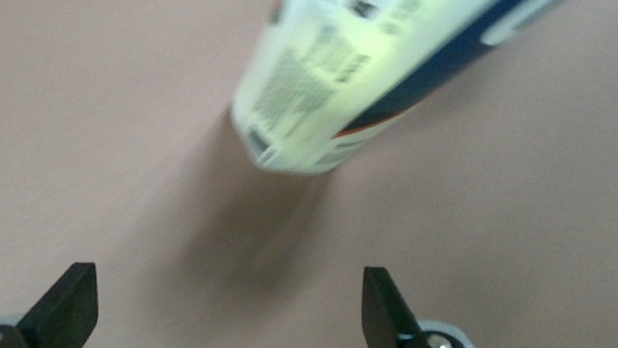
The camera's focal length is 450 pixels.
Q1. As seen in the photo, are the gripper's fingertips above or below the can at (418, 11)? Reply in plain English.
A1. In the photo, the gripper's fingertips are below the can at (418, 11).

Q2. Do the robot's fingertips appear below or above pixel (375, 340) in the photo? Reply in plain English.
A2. In the photo, the robot's fingertips are above pixel (375, 340).

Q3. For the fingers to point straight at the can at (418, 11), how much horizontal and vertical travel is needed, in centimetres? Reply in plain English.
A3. 5.3 cm right and 9.5 cm up.

